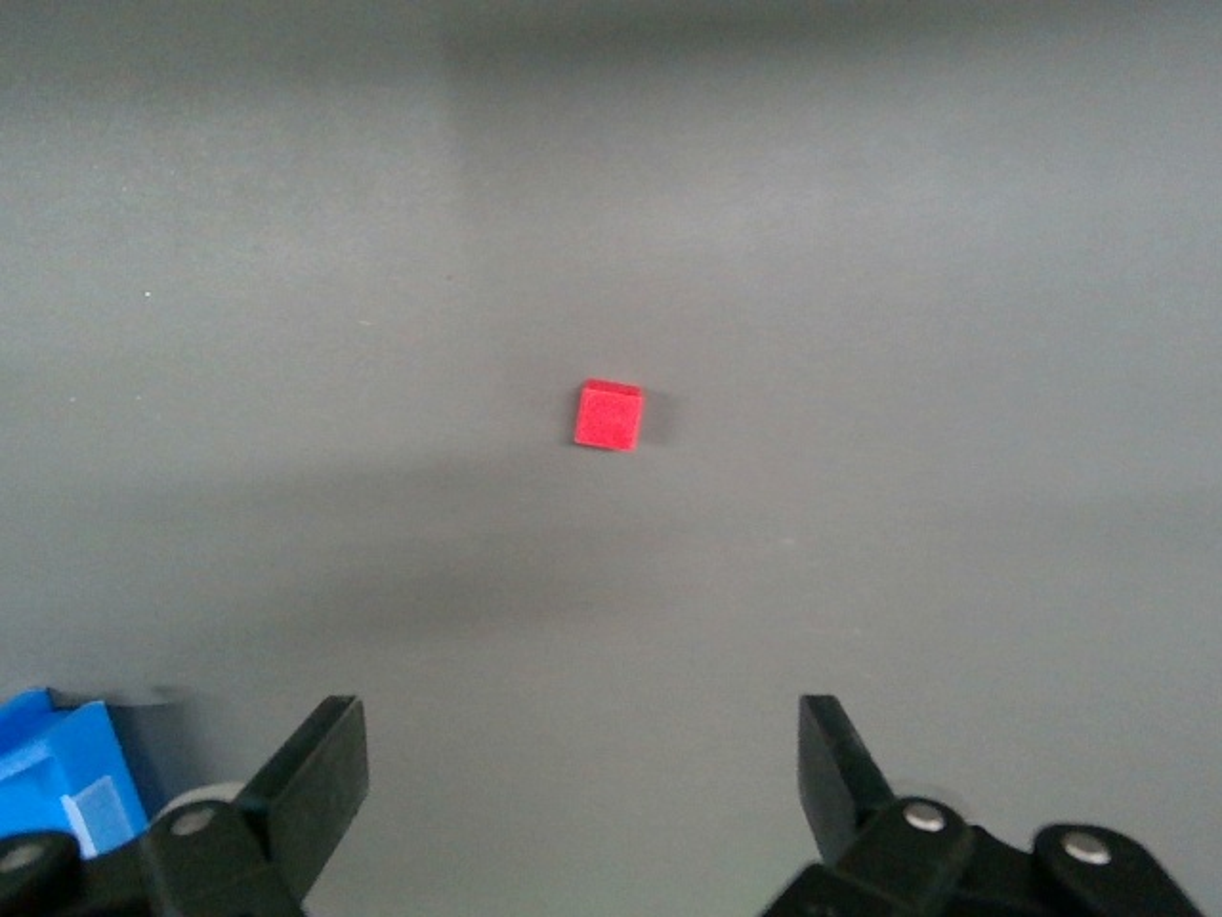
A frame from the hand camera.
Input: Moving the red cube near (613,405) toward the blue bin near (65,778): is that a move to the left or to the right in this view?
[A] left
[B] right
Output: [A] left
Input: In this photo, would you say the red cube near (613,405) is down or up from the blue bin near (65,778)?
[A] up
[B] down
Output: [A] up
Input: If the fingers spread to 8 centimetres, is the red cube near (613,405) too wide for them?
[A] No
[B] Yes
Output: [A] No
